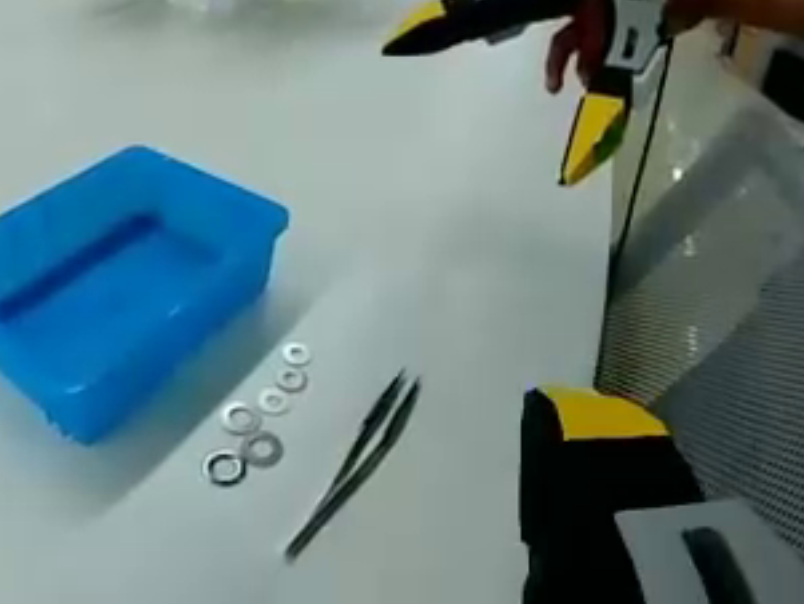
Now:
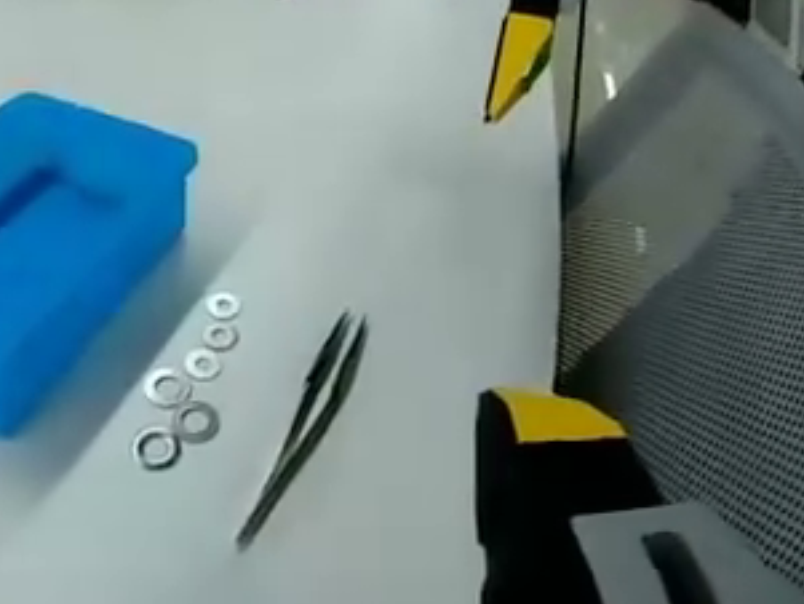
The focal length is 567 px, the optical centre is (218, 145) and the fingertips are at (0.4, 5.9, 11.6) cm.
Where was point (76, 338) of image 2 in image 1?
[162, 365]
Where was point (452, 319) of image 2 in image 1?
[497, 383]
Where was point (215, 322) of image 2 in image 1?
[287, 366]
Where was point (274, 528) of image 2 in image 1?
[319, 546]
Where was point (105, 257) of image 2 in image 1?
[196, 298]
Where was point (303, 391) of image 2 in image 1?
[358, 432]
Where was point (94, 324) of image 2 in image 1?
[179, 356]
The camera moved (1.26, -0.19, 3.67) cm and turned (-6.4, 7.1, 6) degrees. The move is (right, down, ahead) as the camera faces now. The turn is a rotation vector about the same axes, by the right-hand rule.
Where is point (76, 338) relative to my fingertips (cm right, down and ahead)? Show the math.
Match in image 1: (162, 365)
Lens distortion: too large to triangulate
Depth: about 22.8 cm
Right of the camera: about -6.1 cm
Down from the camera: about 8.2 cm
Offset = (right, down, depth) - fingertips = (-6.1, 8.2, 22.8) - (0.4, 5.9, 11.6) = (-6.5, 2.3, 11.2) cm
Between the fingers? no
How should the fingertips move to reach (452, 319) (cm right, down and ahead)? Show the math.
Match in image 1: (497, 383)
Lens distortion: too large to triangulate
Depth: about 25.5 cm
Right of the camera: about 11.7 cm
Down from the camera: about 8.6 cm
Offset = (right, down, depth) - fingertips = (11.7, 8.6, 25.5) - (0.4, 5.9, 11.6) = (11.3, 2.7, 13.9) cm
Between the fingers? no
